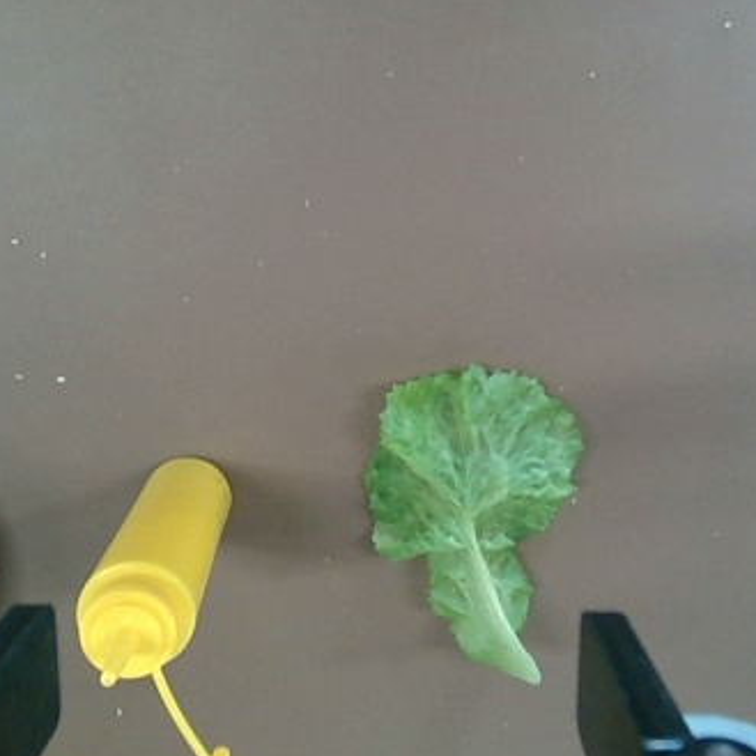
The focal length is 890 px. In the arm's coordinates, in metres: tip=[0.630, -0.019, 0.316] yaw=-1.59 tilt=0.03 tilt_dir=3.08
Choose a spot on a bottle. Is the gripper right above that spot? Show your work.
Bottle: pixel (141, 596)
Going straight down, the gripper lands at: (359, 331)
Error right in the image: about -0.084 m
Error up in the image: about -0.078 m
Image right, in the arm's axes = (cos(yaw), sin(yaw)) = (cos(-1.59), sin(-1.59)) = (-0.019, -1.000)
Image up, in the arm's axes = (-sin(yaw), cos(yaw)) = (1.000, -0.019)
Move = error right * image right + error up * image up = -0.084 * (-0.019, -1.000) + (-0.078) * (1.000, -0.019) = (-0.076, 0.085) m
Target = tip + move = (0.630, -0.019) + (-0.076, 0.085) = (0.554, 0.066) m
Length of the move = sqrt((-0.076)^2 + 0.085^2) = 0.114 m
Lined up (within 0.02 m)? 0.114 >= 0.02, so no
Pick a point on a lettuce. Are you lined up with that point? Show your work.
Lettuce: pixel (467, 476)
Going straight down, the gripper lands at: (359, 331)
Error right in the image: about 0.056 m
Error up in the image: about -0.077 m
Image right, in the arm's axes = (cos(yaw), sin(yaw)) = (cos(-1.59), sin(-1.59)) = (-0.019, -1.000)
Image up, in the arm's axes = (-sin(yaw), cos(yaw)) = (1.000, -0.019)
Move = error right * image right + error up * image up = 0.056 * (-0.019, -1.000) + (-0.077) * (1.000, -0.019) = (-0.078, -0.055) m
Target = tip + move = (0.630, -0.019) + (-0.078, -0.055) = (0.552, -0.074) m
Length of the move = sqrt((-0.078)^2 + (-0.055)^2) = 0.095 m
Lined up (within 0.02 m)? 0.095 >= 0.02, so no
